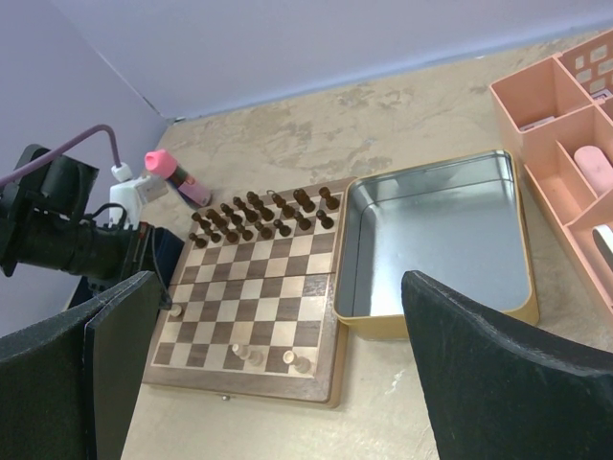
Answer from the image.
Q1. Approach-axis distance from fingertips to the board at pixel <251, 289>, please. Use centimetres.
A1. That'd be 20.0 centimetres.

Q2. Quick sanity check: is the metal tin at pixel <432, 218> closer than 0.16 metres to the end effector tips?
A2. Nope.

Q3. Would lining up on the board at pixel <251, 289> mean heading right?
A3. Nope.

